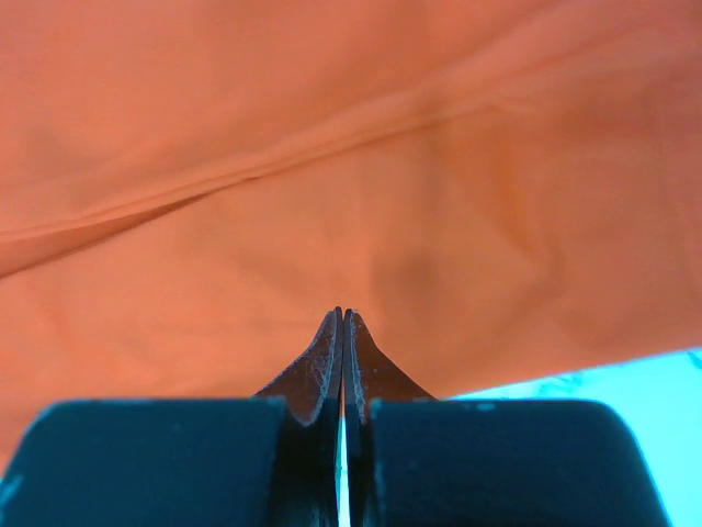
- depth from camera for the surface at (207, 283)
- 19.1 centimetres.
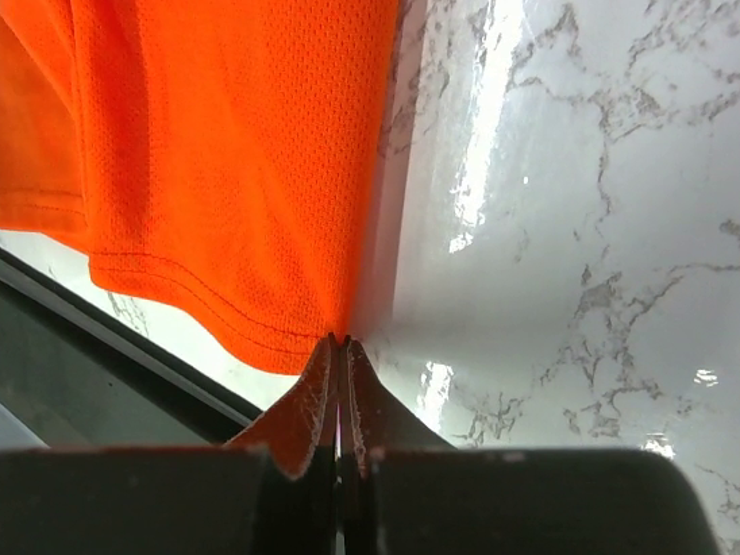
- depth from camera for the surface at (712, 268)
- 9.8 centimetres.
